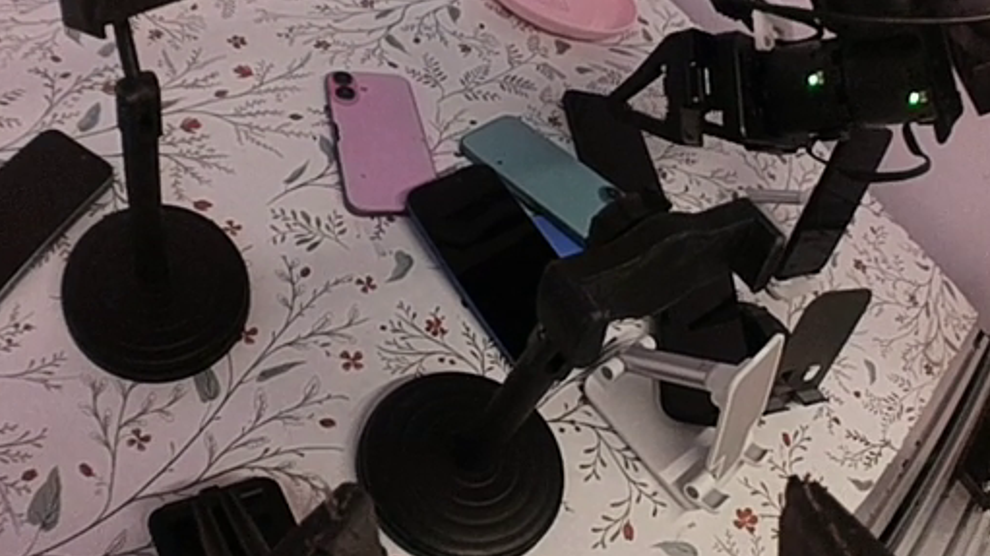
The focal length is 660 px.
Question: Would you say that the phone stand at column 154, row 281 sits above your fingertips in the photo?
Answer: Yes.

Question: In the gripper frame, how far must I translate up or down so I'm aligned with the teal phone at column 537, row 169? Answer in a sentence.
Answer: For the arm to point straight at the teal phone at column 537, row 169, its up/down shift in the end effector's frame is 4.8 in down.

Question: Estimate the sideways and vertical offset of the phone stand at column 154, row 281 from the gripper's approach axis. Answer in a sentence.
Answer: The in-plane displacement from the gripper axis to the phone stand at column 154, row 281 amounts to 8.9 in left and 3.5 in down.

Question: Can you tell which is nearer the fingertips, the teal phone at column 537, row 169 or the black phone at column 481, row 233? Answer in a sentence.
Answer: The jaws are nearer to one of the teal phone at column 537, row 169 and the black phone at column 481, row 233, namely the black phone.

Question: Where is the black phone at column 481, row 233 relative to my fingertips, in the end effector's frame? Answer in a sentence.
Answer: In the end effector's own frame, reaching the black phone at column 481, row 233 takes a move of 2.5 in left, 5.0 in down and 12.3 in forward.

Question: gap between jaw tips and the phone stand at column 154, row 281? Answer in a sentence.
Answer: Measured at the fingertips, my distance to the phone stand at column 154, row 281 is 12.1 in.

